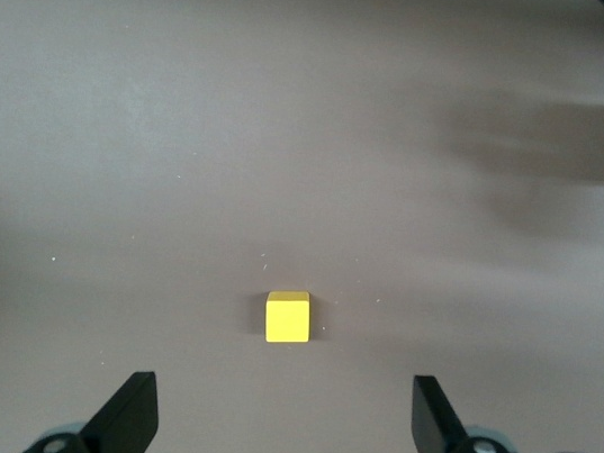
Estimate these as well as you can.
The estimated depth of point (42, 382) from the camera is 57.6 cm.
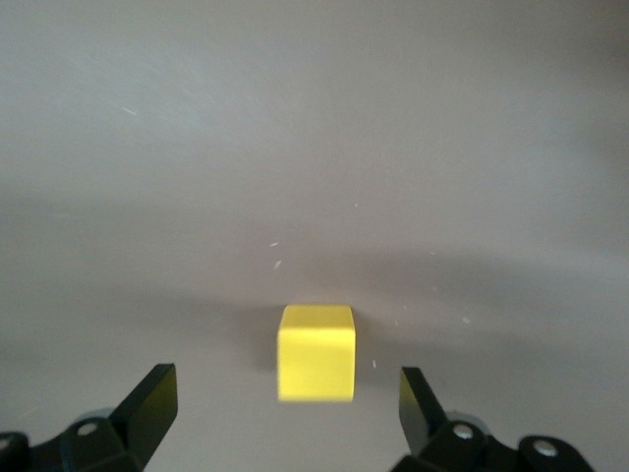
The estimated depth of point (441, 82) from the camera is 25.8 cm.
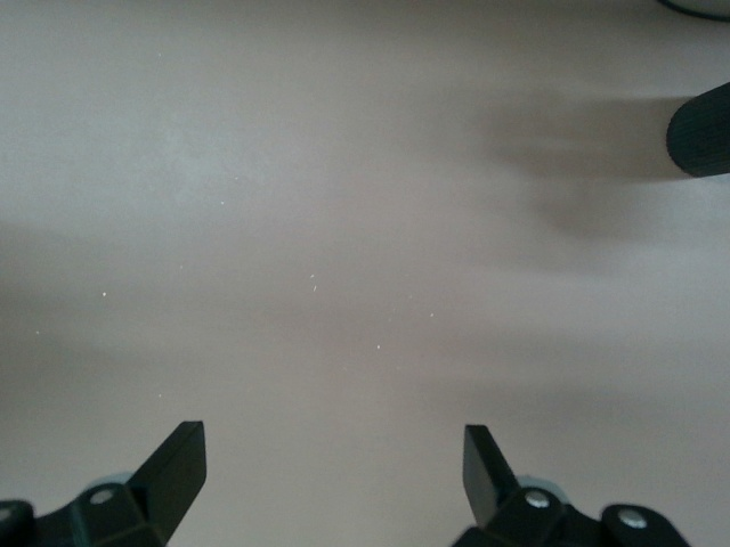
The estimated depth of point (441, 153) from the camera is 53.0 cm.
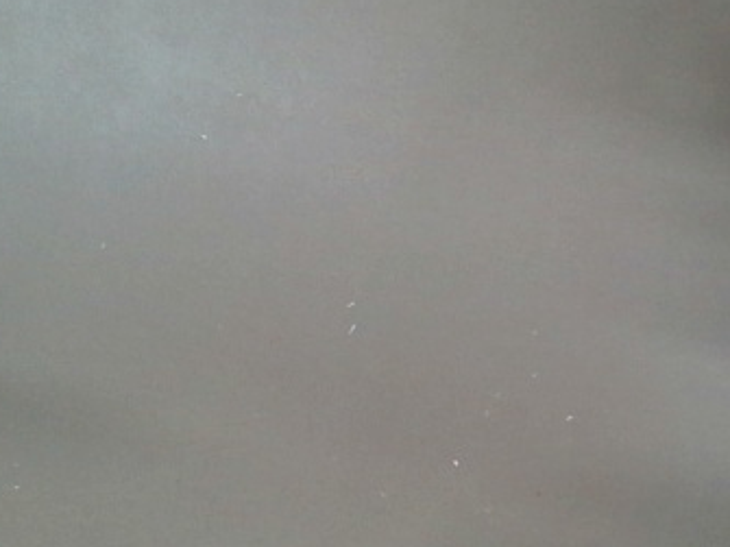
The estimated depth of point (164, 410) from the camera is 55.8 cm.
